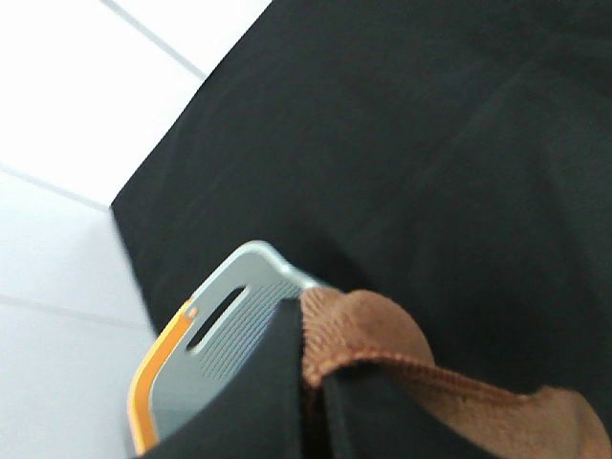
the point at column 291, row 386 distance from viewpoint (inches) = 3
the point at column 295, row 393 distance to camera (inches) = 3
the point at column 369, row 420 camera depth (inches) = 3
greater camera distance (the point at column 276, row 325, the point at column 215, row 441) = point at column 276, row 325
